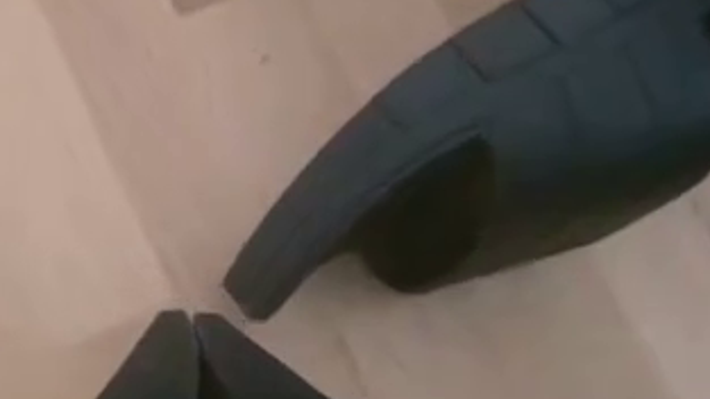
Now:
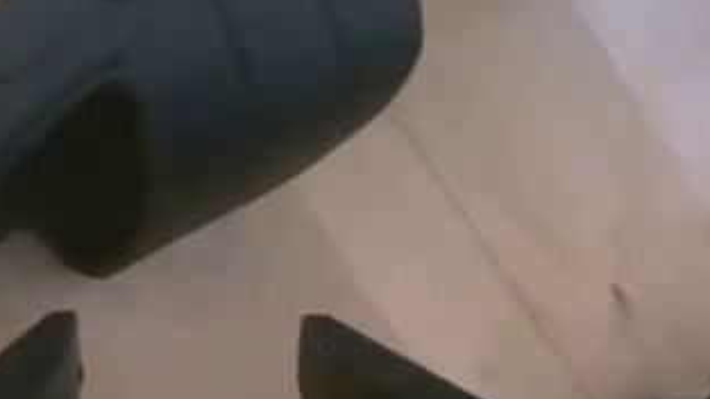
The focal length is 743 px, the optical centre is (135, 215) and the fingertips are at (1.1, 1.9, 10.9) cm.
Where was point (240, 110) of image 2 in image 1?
[567, 173]
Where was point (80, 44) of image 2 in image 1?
[458, 108]
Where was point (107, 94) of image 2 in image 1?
[472, 146]
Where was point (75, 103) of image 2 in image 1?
[449, 149]
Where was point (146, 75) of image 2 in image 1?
[501, 137]
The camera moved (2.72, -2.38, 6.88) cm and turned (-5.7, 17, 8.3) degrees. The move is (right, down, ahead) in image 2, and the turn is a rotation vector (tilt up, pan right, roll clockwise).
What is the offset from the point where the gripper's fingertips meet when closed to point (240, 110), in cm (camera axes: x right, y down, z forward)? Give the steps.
Match in image 1: (567, 173)
Lens distortion: too large to triangulate
Depth by eye ≈ 13.7 cm
Right of the camera = (x − centre x) × depth ÷ focal length = (240 − 135) × 13.7 ÷ 743 = 1.9 cm
Down from the camera = (y − centre y) × depth ÷ focal length = (110 − 215) × 13.7 ÷ 743 = -1.9 cm
From the fingertips = (right, down, depth) − fingertips = (1.9, -1.9, 13.7) − (1.1, 1.9, 10.9) = (0.8, -3.8, 2.8) cm
If I closed now, would that point be between the fingertips? no
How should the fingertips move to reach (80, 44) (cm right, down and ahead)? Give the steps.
Match in image 1: (458, 108)
Lens distortion: small
With the camera's turn undone = (458, 108) rotated by (5.7, -17, -8.3) degrees = (202, 14)
Parallax in x = 202 − 80 = 122 px
Pixels from centre = 202 − 135 = 67 px
Depth = (focal length × move right − pixels from centre × move ahead) ÷ parallax = (743 × 2.72 − 67 × 6.88) ÷ 122 = (2020.96 − 460.96) ÷ 122 = 1560 ÷ 122 = 12.8 cm
Right of the camera = (x − centre x) × depth ÷ focal length = (80 − 135) × 12.8 ÷ 743 = -0.9 cm
Down from the camera = (y − centre y) × depth ÷ focal length = (44 − 215) × 12.8 ÷ 743 = -2.9 cm
From the fingertips = (right, down, depth) − fingertips = (-0.9, -2.9, 12.8) − (1.1, 1.9, 10.9) = (-2.0, -4.8, 1.9) cm
If I closed now, would that point be between the fingertips? no
